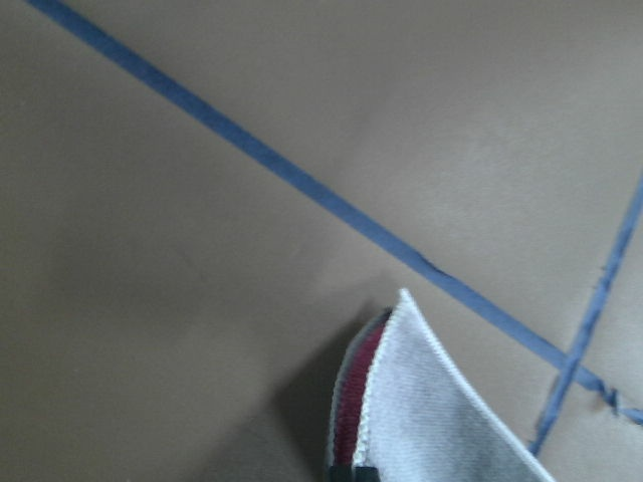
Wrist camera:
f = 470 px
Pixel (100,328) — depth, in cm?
20.6

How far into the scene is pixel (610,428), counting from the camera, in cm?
26.9

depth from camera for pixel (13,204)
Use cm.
20.3

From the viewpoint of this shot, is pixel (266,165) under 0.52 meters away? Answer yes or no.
yes

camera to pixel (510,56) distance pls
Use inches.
11.2

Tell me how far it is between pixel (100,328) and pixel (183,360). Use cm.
3.8

